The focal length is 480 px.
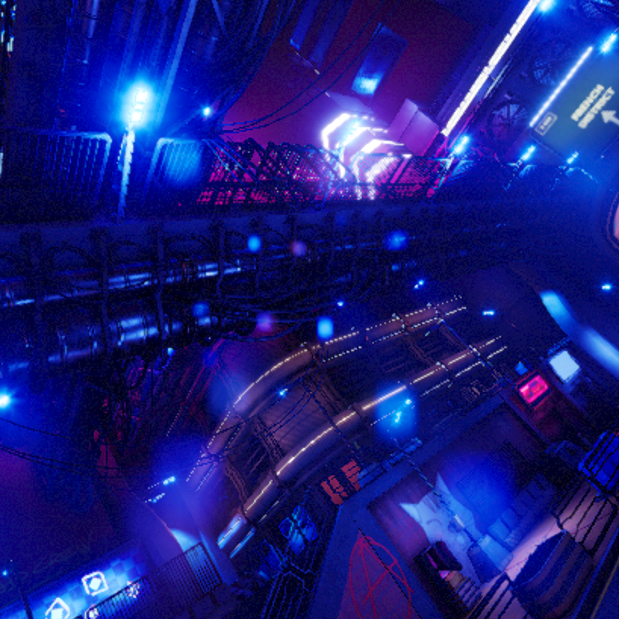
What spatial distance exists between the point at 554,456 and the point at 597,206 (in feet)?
80.0

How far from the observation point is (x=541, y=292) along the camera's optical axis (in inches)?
1445

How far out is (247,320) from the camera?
47.0ft

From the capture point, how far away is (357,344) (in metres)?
33.0

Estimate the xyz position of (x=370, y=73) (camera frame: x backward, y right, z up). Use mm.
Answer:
(-58159, 7301, 29077)

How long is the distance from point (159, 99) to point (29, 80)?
5103mm

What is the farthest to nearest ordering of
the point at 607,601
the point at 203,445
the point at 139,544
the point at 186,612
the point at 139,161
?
the point at 203,445, the point at 139,544, the point at 186,612, the point at 139,161, the point at 607,601

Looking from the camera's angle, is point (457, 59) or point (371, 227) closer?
point (371, 227)

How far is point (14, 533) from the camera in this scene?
77.6 feet

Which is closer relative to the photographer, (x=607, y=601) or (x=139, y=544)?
(x=607, y=601)

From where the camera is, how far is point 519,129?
41660 mm

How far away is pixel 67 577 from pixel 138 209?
1983 cm

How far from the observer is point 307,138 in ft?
173

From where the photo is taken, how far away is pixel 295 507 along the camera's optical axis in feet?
95.0

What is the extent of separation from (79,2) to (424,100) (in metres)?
49.0

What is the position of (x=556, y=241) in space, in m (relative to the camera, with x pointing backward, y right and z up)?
(-34.26, 16.97, 4.83)

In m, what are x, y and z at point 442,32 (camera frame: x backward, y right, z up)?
(-51.08, 14.20, 29.86)

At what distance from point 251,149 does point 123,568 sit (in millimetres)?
21960

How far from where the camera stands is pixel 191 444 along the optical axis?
119 ft

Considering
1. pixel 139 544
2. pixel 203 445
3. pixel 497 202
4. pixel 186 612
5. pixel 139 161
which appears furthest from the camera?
pixel 203 445

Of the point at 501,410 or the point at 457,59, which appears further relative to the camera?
the point at 457,59

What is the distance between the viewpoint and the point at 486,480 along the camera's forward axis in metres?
21.0

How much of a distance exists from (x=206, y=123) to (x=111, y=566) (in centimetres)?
2230
